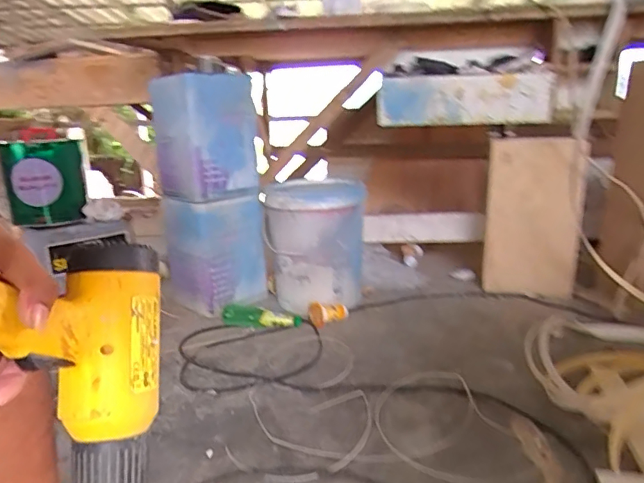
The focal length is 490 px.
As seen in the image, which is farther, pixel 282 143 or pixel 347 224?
pixel 282 143

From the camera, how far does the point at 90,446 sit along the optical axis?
0.364m

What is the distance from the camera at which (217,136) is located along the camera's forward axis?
1455 mm

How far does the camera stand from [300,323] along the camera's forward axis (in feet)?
4.551

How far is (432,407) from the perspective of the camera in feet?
3.353

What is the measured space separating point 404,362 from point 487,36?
3.712 ft

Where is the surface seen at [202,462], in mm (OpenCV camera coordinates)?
(-211, 392, 868)

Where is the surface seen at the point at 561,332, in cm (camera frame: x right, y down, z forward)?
(64.6, 24.6, 133.9)

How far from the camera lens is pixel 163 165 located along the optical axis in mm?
1541

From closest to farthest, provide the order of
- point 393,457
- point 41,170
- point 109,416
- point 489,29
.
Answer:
point 109,416 → point 393,457 → point 41,170 → point 489,29

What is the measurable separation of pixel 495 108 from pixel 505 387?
836 millimetres

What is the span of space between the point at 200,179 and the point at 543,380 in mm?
1025

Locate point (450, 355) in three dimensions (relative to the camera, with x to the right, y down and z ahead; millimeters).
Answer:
(330, 294, 1277)

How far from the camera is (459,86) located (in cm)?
152.7

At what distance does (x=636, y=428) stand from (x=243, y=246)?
1042mm

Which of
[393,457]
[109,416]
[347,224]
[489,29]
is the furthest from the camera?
[489,29]

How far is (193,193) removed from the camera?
1469 mm

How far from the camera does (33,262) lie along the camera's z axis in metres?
0.321

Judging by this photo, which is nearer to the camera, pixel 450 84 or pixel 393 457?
pixel 393 457

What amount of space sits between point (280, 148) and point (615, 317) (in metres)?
1.732

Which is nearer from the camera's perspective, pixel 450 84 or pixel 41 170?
pixel 41 170

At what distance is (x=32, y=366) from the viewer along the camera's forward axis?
329 mm

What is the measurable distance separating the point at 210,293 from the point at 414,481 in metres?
0.872
